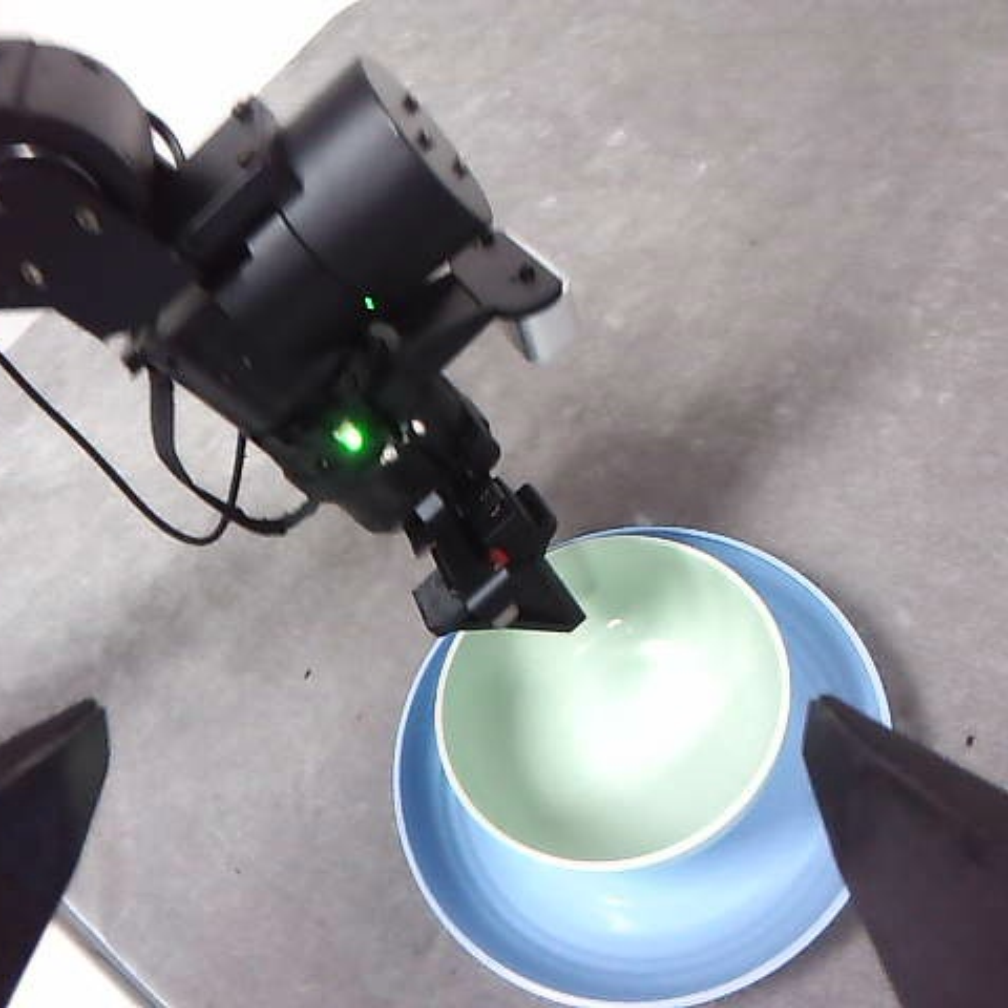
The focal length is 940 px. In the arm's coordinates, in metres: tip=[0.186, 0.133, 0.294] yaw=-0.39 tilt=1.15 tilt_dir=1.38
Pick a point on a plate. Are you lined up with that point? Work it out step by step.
Plate: pixel (607, 956)
Spot straight below the gripper: below the picture
Error right in the picture ~ -0.052 m
Error up in the picture ~ 0.050 m
Picture right, in the arm's axes = (cos(yaw), sin(yaw)) = (cos(-0.39), sin(-0.39)) = (0.925, -0.380)
Picture up, in the arm's axes = (-sin(yaw), cos(yaw)) = (0.380, 0.925)
Move = error right * picture right + error up * picture up = -0.052 * (0.925, -0.380) + 0.050 * (0.380, 0.925) = (-0.029, 0.066) m
New position = tip + move = (0.186, 0.133) + (-0.029, 0.066) = (0.157, 0.199) m
Distance to move = sqrt((-0.029)**2 + 0.066**2) = 0.072 m
Lined up (within 0.02 m)? 0.072 >= 0.02, so no
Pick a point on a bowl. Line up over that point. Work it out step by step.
Bowl: pixel (628, 702)
Spot straight below the gripper: below the picture
Error right in the picture ~ -0.030 m
Error up in the picture ~ 0.147 m
Picture right, in the arm's axes = (cos(yaw), sin(yaw)) = (cos(-0.39), sin(-0.39)) = (0.925, -0.380)
Picture up, in the arm's axes = (-sin(yaw), cos(yaw)) = (0.380, 0.925)
Move = error right * picture right + error up * picture up = -0.030 * (0.925, -0.380) + 0.147 * (0.380, 0.925) = (0.028, 0.147) m
New position = tip + move = (0.186, 0.133) + (0.028, 0.147) = (0.214, 0.280) m
Distance to move = sqrt(0.028**2 + 0.147**2) = 0.150 m
Already lined up (within 0.02 m)? 0.150 >= 0.02, so no
